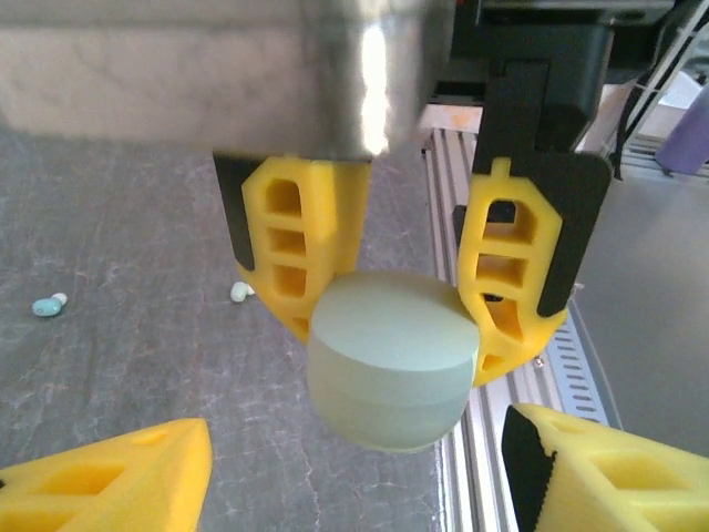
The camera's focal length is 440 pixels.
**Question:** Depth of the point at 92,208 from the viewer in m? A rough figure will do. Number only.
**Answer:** 0.50

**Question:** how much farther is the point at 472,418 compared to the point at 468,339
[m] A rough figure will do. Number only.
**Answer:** 0.28

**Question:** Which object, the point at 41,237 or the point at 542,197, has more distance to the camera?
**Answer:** point at 41,237

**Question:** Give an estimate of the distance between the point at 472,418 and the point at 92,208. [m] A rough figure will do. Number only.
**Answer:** 0.46

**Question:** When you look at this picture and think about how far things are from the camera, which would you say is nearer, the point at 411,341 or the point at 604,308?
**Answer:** point at 411,341

